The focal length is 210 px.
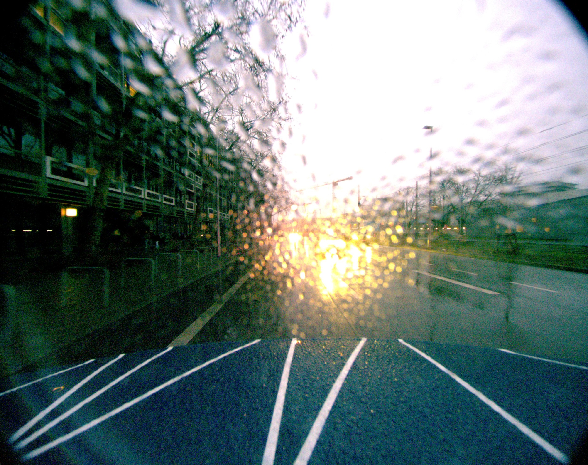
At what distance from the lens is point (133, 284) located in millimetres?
6816

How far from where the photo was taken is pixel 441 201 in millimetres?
52140

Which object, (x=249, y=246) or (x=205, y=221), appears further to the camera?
(x=205, y=221)

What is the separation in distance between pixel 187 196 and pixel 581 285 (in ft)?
110

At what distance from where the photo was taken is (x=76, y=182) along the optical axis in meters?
13.4

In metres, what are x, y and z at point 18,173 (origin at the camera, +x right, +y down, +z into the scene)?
(-14.15, -3.11, 10.55)

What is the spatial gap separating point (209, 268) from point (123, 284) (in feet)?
11.6

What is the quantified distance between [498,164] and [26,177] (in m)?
23.6

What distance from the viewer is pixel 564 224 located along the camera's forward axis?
3160 centimetres

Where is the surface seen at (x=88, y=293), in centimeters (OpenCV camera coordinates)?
(-578, 165, 578)

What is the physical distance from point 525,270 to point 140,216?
1067 inches

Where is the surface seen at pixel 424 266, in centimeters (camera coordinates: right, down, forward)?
(572, 138, 915)

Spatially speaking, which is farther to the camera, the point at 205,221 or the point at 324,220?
the point at 324,220

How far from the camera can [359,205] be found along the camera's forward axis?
34.6 metres

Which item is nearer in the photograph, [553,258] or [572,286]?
[572,286]

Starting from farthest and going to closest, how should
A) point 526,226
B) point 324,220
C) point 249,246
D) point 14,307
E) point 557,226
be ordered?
point 324,220
point 526,226
point 557,226
point 249,246
point 14,307

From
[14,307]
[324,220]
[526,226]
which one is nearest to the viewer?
[14,307]

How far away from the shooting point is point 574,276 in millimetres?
6577

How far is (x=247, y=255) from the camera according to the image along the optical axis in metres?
16.1

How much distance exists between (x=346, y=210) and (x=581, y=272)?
111 feet

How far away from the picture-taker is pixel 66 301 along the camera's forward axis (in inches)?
202

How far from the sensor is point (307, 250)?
1830cm

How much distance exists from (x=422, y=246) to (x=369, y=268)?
11692 millimetres
